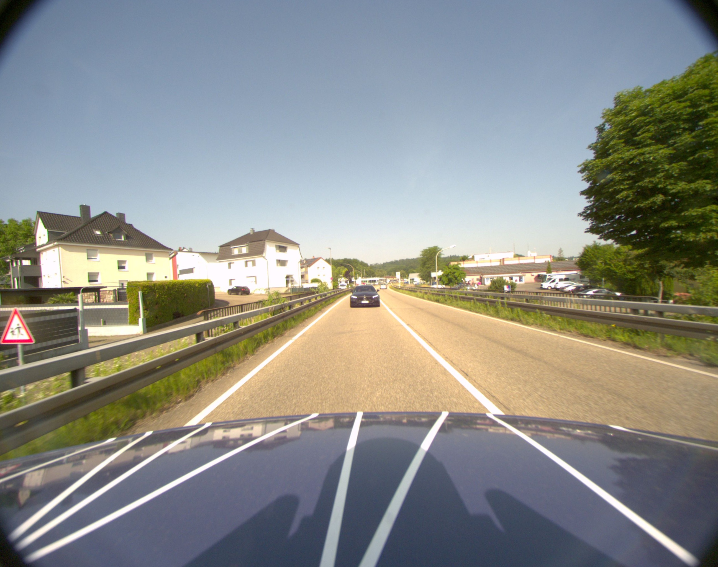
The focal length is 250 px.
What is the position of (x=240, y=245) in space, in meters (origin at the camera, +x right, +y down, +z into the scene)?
(-22.66, -7.80, 47.76)

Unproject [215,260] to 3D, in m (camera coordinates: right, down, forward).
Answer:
(-34.19, -6.05, 59.27)

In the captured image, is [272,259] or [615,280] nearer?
[615,280]

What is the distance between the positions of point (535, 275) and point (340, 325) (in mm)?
86117

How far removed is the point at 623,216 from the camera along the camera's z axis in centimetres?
1157

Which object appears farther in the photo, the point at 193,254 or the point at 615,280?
the point at 193,254

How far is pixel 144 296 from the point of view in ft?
56.8

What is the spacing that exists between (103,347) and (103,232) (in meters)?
26.6

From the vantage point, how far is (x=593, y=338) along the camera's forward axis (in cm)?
692

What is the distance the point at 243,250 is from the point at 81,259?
71.0 feet

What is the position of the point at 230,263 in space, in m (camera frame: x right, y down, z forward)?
(-25.52, -4.50, 49.42)

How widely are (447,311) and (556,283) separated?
46702mm

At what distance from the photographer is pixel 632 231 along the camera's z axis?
1153cm

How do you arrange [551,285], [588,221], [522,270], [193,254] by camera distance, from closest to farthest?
1. [588,221]
2. [551,285]
3. [193,254]
4. [522,270]

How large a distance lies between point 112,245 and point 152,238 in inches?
201

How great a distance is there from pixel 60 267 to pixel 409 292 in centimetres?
3995

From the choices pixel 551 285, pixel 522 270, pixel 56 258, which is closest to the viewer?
pixel 56 258

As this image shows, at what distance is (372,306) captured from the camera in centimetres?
1897

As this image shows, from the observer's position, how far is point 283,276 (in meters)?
49.9

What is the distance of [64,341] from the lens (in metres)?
12.5

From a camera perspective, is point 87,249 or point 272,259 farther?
point 272,259

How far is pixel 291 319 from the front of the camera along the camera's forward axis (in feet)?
30.9

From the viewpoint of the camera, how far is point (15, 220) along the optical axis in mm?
44220
